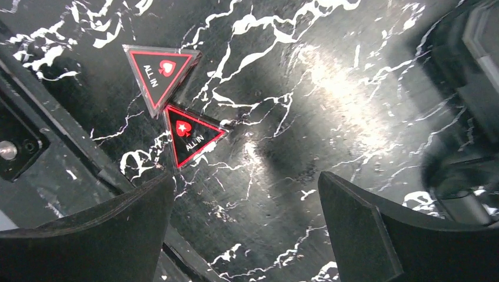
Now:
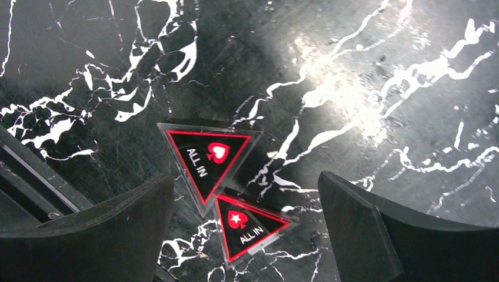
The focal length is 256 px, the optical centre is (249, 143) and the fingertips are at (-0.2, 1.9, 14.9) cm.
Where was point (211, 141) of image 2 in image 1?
[162, 59]
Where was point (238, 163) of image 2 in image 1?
[185, 82]
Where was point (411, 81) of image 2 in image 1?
[314, 12]
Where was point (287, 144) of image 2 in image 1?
[222, 65]
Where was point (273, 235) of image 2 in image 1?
[213, 143]
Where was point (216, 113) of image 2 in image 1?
[168, 40]
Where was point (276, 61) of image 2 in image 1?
out of view
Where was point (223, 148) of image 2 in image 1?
[170, 65]
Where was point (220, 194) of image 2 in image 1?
[170, 106]
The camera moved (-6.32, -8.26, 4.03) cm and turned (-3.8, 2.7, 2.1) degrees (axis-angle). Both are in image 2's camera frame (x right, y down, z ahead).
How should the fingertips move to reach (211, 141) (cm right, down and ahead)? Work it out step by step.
Same point in image 1: (162, 59)
Lens distortion: small
Without the rotation = (162, 59) rotated by (3.8, -2.7, -2.1) degrees = (142, 42)
Disparity in y = 42 - 141 = -99 px
Pixels from centre = 42 - 143 = -101 px
Depth = (focal length × move down - pixels from centre × move ahead) / disparity = (256 × (-8.26) - (-101) × 4.03) / (-99) = (-2114.56 - (-407.03)) / (-99) = -1707.53 / (-99) = 17.2 cm
Right of the camera = (x - centre x) × depth / focal length = (211 - 249) × 17.2 / 256 = -2.6 cm
Down from the camera = (y - centre y) × depth / focal length = (141 - 143) × 17.2 / 256 = -0.1 cm
Offset = (right, down, depth) - fingertips = (-2.6, -0.1, 17.2) - (-0.2, 1.9, 14.9) = (-2.4, -2.0, 2.3) cm
Between the fingers? no
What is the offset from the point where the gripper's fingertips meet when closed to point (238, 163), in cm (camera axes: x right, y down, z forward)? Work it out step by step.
Same point in image 1: (185, 82)
Lens distortion: small
Without the rotation = (185, 82) rotated by (3.8, -2.7, -2.1) degrees = (168, 65)
Disparity in y = 65 - 163 = -98 px
Pixels from centre = 65 - 143 = -78 px
Depth = (focal length × move down - pixels from centre × move ahead) / disparity = (256 × (-8.26) - (-78) × 4.03) / (-98) = (-2114.56 - (-314.34)) / (-98) = -1800.22 / (-98) = 18.4 cm
Right of the camera = (x - centre x) × depth / focal length = (238 - 249) × 18.4 / 256 = -0.8 cm
Down from the camera = (y - centre y) × depth / focal length = (163 - 143) × 18.4 / 256 = 1.4 cm
Offset = (right, down, depth) - fingertips = (-0.8, 1.4, 18.4) - (-0.2, 1.9, 14.9) = (-0.6, -0.5, 3.5) cm
Between the fingers? no
